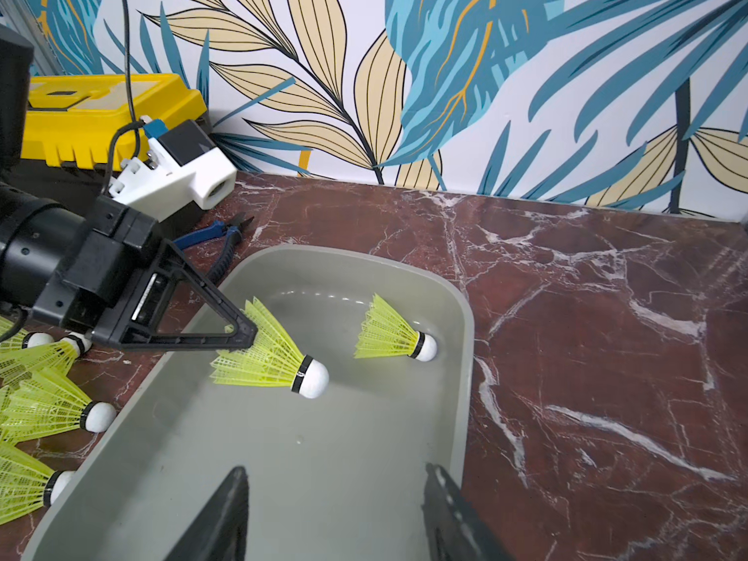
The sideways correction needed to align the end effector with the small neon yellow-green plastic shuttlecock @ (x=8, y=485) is 28 centimetres left.
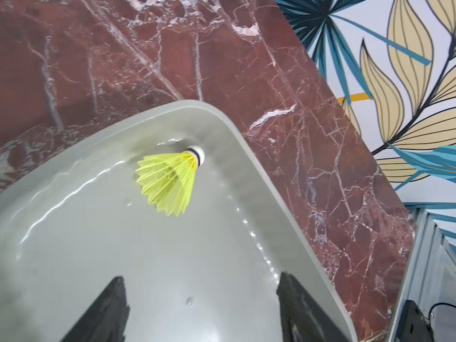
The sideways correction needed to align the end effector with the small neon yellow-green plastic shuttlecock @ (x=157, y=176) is 5 centimetres left.
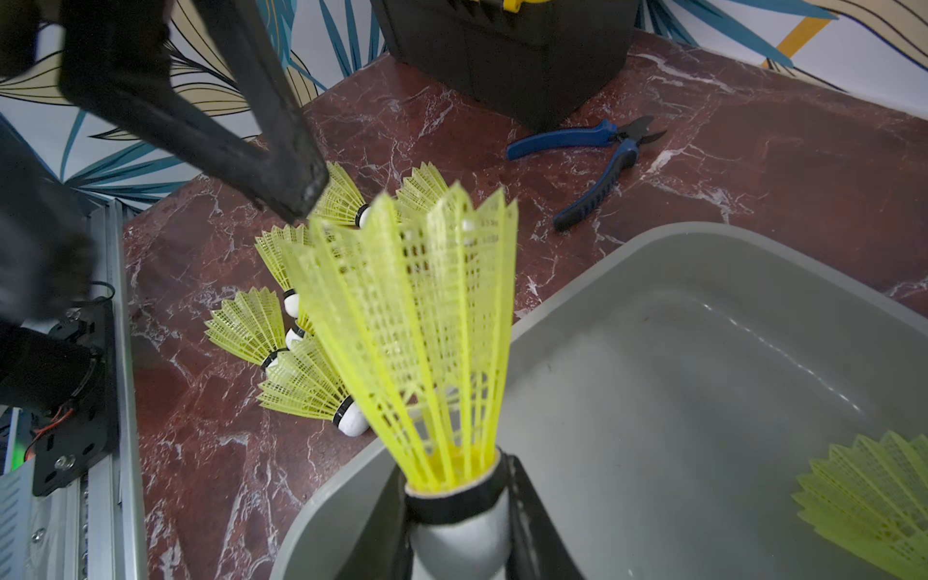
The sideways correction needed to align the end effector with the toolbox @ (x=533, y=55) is 7 centimetres right.
